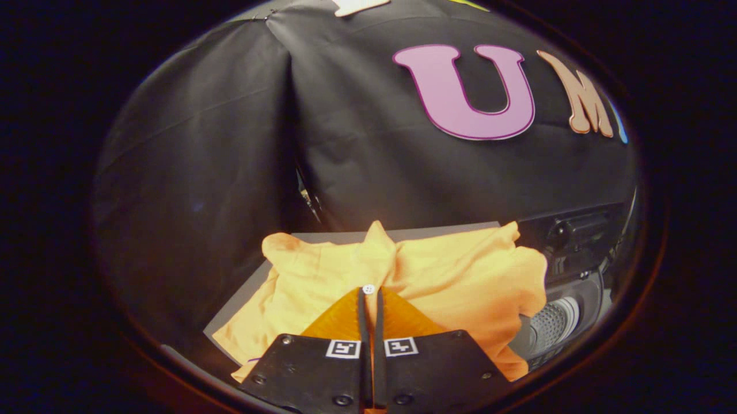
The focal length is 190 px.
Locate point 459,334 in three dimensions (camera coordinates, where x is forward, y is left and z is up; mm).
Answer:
(65, -41, -66)

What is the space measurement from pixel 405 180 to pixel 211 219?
1.482ft

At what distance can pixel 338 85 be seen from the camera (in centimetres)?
34.0

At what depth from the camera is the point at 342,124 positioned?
406mm

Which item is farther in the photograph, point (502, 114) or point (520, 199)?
point (520, 199)

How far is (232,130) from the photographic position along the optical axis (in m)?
0.273

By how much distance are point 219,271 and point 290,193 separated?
0.286 m

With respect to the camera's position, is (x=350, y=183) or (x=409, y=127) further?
(x=350, y=183)

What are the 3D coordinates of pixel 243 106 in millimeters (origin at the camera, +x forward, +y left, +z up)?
(274, 289, 278)

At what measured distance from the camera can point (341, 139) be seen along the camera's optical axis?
431 mm

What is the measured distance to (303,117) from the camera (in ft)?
1.344

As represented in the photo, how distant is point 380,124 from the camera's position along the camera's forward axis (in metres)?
0.387

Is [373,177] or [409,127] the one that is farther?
[373,177]

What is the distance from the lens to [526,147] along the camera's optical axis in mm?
305

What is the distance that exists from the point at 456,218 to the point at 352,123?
386 millimetres

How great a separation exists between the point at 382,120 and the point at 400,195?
0.220m

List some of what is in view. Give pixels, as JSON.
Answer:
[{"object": "white button", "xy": [369, 288]}]

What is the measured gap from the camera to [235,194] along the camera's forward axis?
31.2 centimetres
